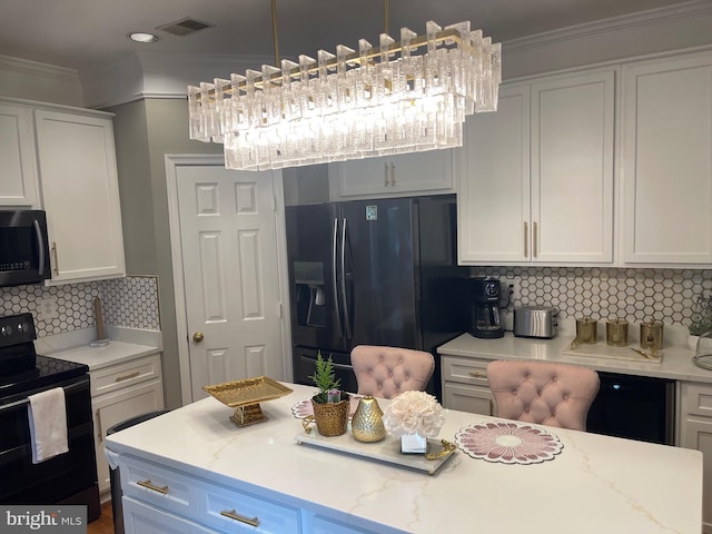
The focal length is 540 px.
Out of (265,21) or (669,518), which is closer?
(669,518)

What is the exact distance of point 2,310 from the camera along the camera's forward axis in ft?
10.5

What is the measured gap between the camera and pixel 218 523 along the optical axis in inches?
69.5

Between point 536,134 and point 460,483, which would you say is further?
point 536,134

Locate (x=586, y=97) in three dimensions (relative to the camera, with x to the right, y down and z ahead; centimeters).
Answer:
(119, -87, 277)

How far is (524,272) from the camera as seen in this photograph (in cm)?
338

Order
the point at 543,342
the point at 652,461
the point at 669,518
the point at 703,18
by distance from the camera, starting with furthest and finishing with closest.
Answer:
the point at 543,342
the point at 703,18
the point at 652,461
the point at 669,518

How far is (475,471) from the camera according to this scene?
1.62m

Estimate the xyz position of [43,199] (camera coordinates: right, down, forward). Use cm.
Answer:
(-178, -38, 308)

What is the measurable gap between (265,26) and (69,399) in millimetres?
2212

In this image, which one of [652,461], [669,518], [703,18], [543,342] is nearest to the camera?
[669,518]

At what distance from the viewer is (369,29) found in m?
2.84

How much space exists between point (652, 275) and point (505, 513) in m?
2.12

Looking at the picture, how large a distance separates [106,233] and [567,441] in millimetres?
2892

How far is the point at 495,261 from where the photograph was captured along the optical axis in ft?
10.2

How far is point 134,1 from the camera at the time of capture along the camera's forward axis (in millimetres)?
2375

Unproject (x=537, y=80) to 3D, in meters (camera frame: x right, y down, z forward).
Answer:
(0.98, -1.00, 2.90)

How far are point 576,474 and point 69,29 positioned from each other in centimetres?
296

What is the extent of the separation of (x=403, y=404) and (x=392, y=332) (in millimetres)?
1438

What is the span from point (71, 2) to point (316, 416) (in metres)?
2.07

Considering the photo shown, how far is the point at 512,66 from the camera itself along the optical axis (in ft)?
10.0

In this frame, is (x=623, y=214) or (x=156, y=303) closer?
(x=623, y=214)

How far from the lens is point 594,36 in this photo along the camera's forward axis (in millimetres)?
2816
